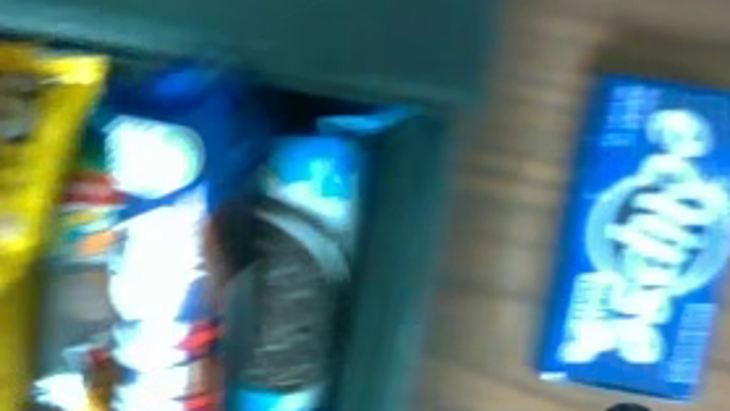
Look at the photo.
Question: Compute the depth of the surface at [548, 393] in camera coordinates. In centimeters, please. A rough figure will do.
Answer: approximately 24 cm

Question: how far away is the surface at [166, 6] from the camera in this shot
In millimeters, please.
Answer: approximately 146 mm

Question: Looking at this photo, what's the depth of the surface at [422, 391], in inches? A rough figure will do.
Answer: approximately 10 in

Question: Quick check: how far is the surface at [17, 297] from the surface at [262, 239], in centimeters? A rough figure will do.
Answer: approximately 6 cm

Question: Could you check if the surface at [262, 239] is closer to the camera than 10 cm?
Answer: no

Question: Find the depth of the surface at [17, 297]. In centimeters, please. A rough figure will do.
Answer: approximately 19 cm

